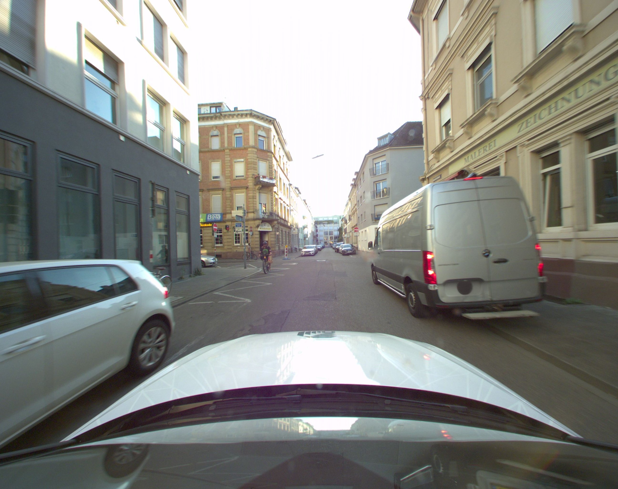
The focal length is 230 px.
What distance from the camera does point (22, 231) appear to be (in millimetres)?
5386

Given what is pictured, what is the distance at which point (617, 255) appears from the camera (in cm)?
432

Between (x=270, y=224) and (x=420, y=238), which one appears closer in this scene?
(x=420, y=238)

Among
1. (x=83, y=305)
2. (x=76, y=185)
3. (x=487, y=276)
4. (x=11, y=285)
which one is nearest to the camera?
(x=11, y=285)

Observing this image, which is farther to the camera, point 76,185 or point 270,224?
point 270,224

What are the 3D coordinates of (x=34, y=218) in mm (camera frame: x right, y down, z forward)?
(-6335, -542, 5247)

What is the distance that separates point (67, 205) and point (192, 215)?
4.91 meters

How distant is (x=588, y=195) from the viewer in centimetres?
503

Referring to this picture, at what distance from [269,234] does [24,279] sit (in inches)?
1029

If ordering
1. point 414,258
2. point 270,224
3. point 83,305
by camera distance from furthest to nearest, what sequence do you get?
point 270,224 > point 414,258 > point 83,305

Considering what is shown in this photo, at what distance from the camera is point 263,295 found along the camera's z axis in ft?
22.3

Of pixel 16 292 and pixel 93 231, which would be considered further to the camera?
pixel 93 231

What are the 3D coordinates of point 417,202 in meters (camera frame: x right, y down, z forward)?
(2.02, -0.78, 4.48)

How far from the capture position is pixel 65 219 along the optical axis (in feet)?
20.3

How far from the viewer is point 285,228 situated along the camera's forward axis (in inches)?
1431

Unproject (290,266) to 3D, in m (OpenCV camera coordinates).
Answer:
(-1.54, 1.56, 15.41)

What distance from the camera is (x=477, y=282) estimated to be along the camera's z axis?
154 inches

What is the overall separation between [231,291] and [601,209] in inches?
387

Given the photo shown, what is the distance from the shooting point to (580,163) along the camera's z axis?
5.07m

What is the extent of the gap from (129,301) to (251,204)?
24.8 m

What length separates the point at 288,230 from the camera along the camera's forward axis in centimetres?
3896

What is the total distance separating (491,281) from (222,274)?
1142 cm

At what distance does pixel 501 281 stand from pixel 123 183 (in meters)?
11.5
